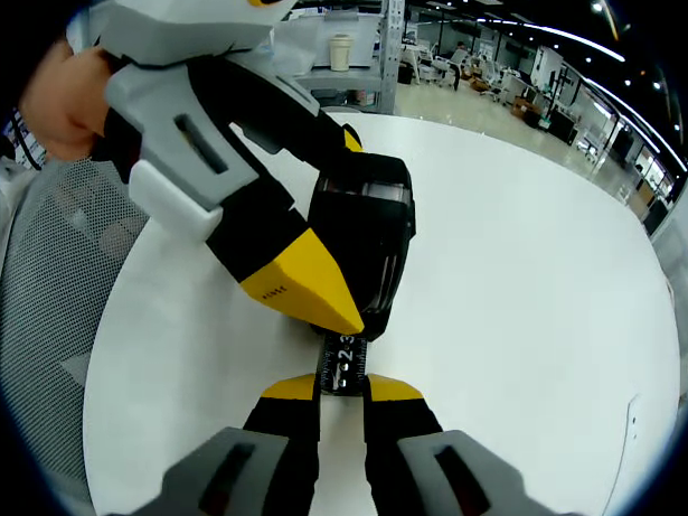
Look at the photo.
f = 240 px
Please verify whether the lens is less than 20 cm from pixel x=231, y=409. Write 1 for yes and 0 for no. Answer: 1
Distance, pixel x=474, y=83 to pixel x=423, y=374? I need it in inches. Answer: Looks like 211.8 in.
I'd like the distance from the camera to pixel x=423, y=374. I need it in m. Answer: I'd estimate 0.124 m.
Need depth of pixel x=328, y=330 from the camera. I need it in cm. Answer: Approximately 12.0 cm.
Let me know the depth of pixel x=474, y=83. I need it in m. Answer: Pixel x=474, y=83 sits about 3.215 m away.
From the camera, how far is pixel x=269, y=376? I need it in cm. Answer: Roughly 12.3 cm from the viewpoint.
